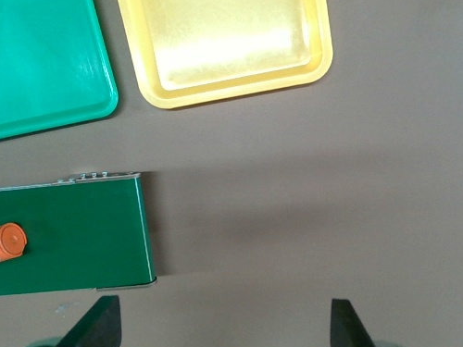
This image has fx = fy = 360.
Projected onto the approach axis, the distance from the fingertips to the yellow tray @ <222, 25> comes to 35 cm.
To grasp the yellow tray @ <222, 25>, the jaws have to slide left.
